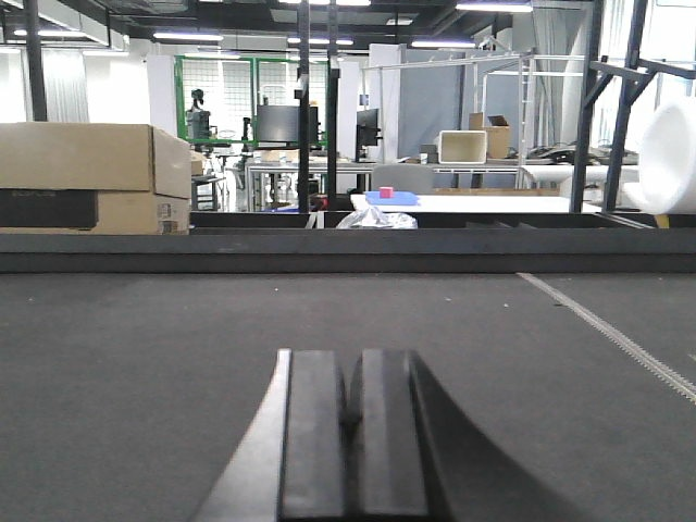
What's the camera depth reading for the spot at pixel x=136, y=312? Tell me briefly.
84.1 centimetres or so.

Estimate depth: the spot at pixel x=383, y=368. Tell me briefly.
It's 10.5 centimetres away.

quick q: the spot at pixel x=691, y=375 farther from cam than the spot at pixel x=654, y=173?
No.

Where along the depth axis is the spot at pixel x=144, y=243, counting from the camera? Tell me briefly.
105.1 centimetres.

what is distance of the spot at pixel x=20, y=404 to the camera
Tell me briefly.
The spot at pixel x=20, y=404 sits about 57.1 centimetres away.

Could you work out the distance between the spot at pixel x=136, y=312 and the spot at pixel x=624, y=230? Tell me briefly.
About 95.1 centimetres apart.

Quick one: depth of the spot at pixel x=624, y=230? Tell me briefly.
Depth: 112.2 centimetres.

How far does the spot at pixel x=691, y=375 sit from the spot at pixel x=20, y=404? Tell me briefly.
They're about 73.9 centimetres apart.

